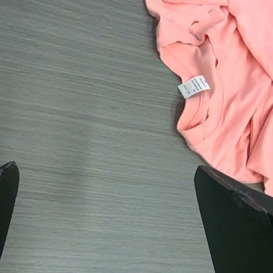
1. What's the sideways correction so the jaws line up with the shirt near (254,62) (millimeters)?
204 mm to the right
2. If we only count the gripper's forward direction, how far is the shirt near (254,62) from the fingertips (millimeters)?
271 mm
